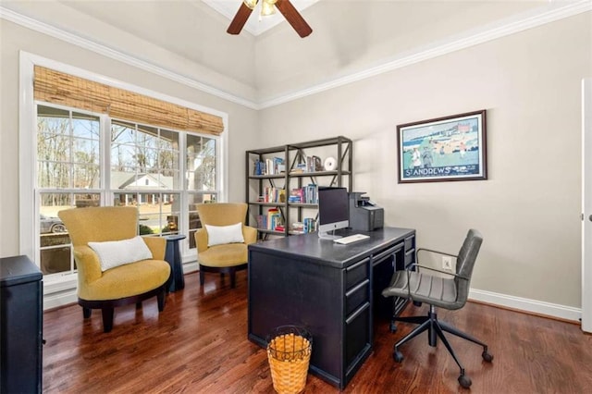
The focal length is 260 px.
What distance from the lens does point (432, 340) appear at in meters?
1.81

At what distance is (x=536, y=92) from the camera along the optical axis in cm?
238

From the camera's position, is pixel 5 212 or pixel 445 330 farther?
pixel 5 212

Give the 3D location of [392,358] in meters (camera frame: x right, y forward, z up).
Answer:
(0.65, 1.75, -1.09)

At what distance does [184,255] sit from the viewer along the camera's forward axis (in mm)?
3631

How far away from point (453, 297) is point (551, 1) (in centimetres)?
271

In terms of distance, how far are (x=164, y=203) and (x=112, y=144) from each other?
2.97ft

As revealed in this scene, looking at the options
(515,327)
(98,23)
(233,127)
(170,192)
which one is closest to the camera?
(515,327)

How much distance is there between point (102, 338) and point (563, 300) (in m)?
3.85

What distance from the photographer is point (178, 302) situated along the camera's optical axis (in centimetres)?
265

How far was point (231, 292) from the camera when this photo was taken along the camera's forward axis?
2922 mm

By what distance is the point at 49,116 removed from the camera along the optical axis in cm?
254

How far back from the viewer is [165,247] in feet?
8.87

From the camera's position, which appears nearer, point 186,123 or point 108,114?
point 108,114

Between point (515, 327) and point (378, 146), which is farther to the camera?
point (378, 146)

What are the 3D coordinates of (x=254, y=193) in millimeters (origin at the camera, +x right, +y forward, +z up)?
(-714, 4508, 56)

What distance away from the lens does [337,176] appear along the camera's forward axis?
351 cm

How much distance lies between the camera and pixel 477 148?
263 cm

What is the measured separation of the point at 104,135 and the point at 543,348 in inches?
173

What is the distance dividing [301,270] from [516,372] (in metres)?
1.48

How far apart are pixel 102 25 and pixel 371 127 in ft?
10.5

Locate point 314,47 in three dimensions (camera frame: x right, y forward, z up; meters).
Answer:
(0.25, 3.47, 2.00)

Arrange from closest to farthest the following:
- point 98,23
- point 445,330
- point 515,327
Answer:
point 445,330, point 515,327, point 98,23
